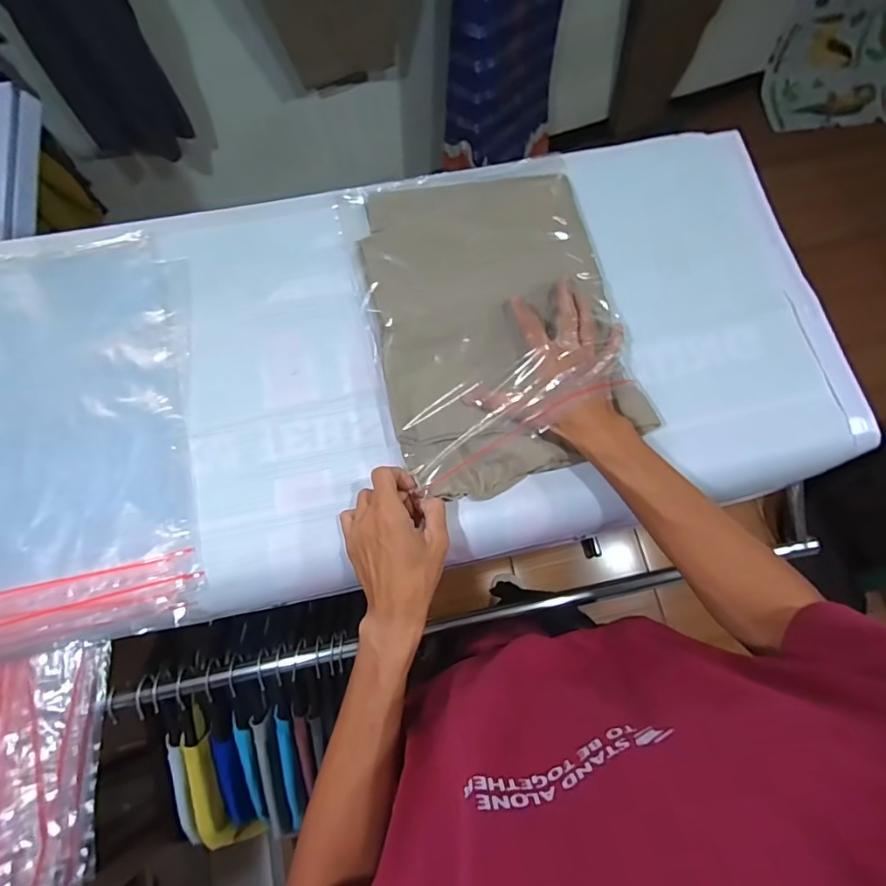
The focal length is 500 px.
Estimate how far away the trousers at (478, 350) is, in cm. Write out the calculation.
Endpoints: (381, 191), (498, 495)
Physical span ≈ 36.2 cm
Apparent span = sqrt((498 - 381)^2 + (495 - 191)^2) = 326 px
Distance from the camera = focal length * physical span / apparent span = 500 * 36.2 / 326 = 55.5 cm
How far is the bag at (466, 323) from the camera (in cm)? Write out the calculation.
Endpoints: (483, 180), (483, 500)
Physical span ≈ 36.0 cm
Apparent span = 500 - 180 = 320 px
Distance from the camera = focal length * physical span / apparent span = 500 * 36.0 / 320 = 56.2 cm
